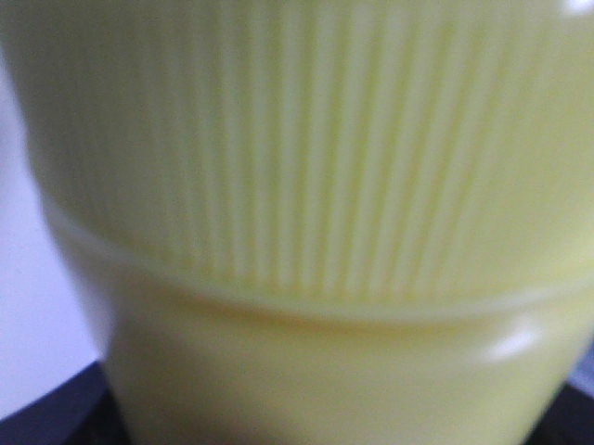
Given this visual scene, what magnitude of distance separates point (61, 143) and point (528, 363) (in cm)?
11.2

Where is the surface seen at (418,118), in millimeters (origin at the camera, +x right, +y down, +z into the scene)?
(24, -18, 88)

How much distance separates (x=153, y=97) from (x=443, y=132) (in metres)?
0.058

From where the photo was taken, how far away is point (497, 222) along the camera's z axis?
105 mm

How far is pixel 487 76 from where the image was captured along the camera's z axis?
3.73 inches

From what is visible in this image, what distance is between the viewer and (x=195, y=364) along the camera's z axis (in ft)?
0.270

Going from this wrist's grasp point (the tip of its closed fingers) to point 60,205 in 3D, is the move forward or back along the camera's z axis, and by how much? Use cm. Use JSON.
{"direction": "forward", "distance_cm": 1.8}

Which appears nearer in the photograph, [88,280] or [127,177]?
[127,177]

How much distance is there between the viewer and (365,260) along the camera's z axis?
0.094 meters

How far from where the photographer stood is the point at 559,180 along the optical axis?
0.347 ft

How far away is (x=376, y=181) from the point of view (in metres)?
0.085

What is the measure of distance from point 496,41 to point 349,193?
4.5 centimetres

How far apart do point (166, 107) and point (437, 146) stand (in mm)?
54

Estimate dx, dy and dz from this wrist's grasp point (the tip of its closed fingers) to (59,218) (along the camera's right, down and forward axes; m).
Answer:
(-0.074, -0.030, 0.023)

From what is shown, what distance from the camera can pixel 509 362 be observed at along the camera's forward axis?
0.335 feet

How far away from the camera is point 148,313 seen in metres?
0.078

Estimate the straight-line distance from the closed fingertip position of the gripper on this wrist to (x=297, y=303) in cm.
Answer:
3.4

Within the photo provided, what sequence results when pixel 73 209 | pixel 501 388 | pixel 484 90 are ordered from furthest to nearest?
pixel 73 209 > pixel 484 90 > pixel 501 388

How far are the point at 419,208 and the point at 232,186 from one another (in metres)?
0.037

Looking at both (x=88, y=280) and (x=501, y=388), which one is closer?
(x=501, y=388)

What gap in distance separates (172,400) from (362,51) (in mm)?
67

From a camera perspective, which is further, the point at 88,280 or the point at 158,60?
the point at 88,280

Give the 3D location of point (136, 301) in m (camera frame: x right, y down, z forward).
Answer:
(-0.030, 0.017, 0.086)

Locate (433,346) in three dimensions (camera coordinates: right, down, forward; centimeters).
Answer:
(2.3, 2.3, 7.7)

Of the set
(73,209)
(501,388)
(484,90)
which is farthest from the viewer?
(73,209)

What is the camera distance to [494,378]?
0.072m

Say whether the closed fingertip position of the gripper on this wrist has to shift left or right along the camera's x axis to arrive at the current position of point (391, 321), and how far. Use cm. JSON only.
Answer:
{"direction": "right", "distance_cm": 1.8}
